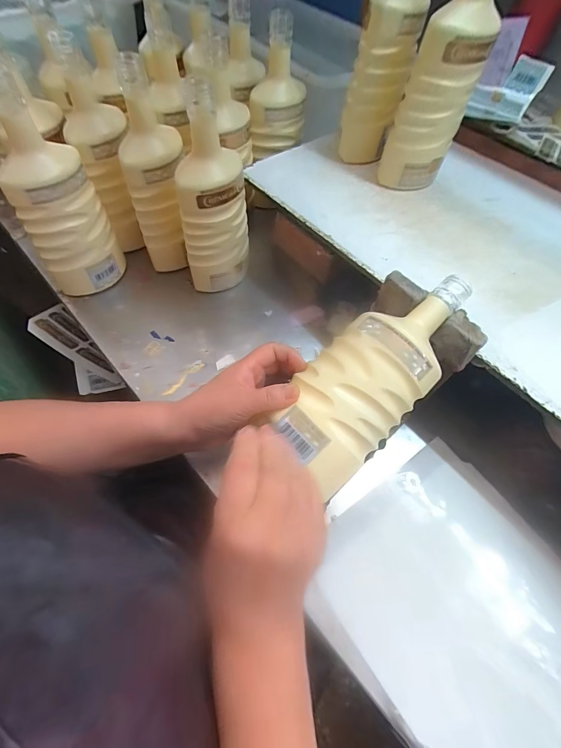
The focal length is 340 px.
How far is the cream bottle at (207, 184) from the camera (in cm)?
43.2
